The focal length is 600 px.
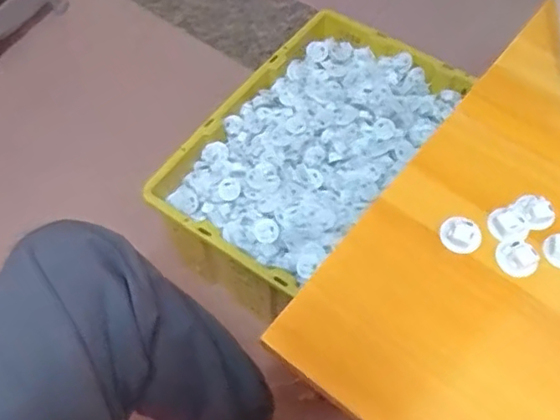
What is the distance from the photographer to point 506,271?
501mm

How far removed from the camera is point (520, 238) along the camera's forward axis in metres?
0.507

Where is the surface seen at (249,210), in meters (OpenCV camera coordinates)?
(-0.042, 0.000, 0.827)

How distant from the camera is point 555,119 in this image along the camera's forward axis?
0.578 m

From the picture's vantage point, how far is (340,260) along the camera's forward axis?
1.612 feet

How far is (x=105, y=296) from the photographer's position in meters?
0.524

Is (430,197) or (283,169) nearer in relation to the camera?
(430,197)

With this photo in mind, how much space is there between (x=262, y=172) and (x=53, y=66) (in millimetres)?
705

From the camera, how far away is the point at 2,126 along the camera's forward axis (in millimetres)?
1359

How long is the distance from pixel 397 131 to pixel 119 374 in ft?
1.859

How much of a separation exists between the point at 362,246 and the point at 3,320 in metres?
0.306

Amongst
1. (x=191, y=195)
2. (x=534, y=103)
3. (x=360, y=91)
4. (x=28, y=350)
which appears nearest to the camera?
(x=28, y=350)

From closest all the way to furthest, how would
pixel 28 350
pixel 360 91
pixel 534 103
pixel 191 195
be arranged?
1. pixel 28 350
2. pixel 534 103
3. pixel 191 195
4. pixel 360 91

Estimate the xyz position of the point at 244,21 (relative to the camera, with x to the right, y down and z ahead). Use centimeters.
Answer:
(-8.2, -43.0, 136.1)

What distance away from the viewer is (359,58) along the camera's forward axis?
1.009 metres

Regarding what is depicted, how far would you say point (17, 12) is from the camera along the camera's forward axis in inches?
49.58

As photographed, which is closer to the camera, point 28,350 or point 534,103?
point 28,350

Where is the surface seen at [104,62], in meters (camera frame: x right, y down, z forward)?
(-0.404, -0.339, 1.358)

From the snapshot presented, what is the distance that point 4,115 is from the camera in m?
1.342

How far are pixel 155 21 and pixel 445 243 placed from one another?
42.33 inches

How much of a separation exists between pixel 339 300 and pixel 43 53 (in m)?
1.121

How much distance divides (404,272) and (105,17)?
1.109 meters

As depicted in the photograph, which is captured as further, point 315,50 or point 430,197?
point 315,50
